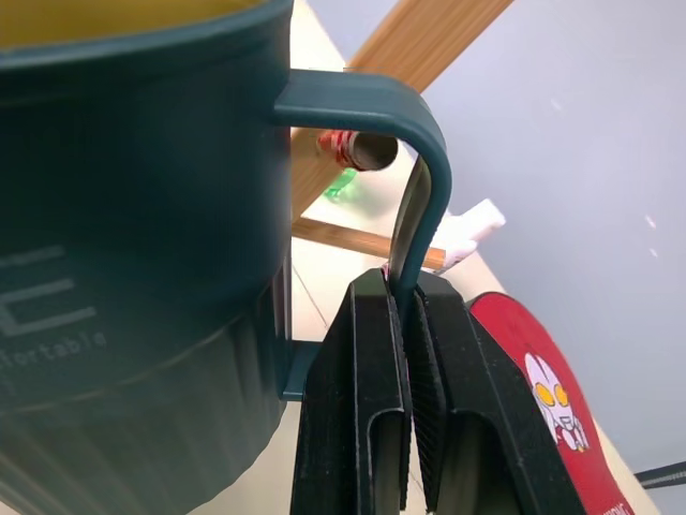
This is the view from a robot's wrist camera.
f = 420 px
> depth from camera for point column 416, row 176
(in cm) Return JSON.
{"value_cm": 7.9}
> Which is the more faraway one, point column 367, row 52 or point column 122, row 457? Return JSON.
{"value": "point column 367, row 52"}
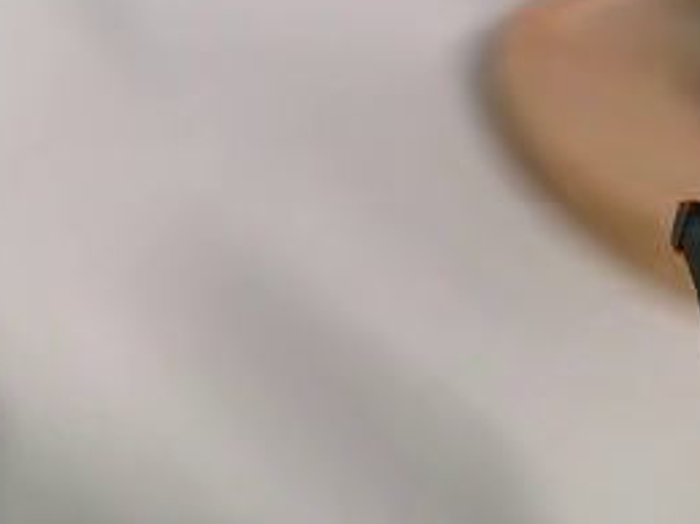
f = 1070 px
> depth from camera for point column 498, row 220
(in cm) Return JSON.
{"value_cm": 22.9}
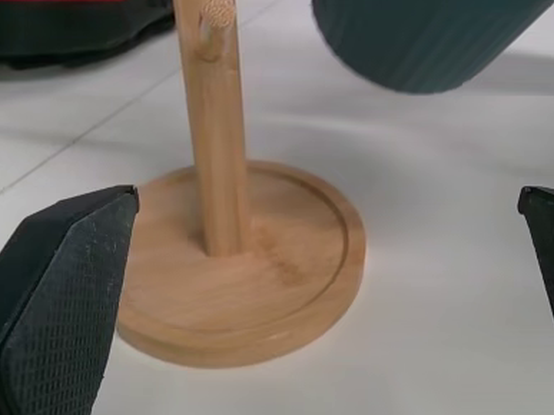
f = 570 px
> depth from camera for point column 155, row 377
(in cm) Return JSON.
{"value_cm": 22.3}
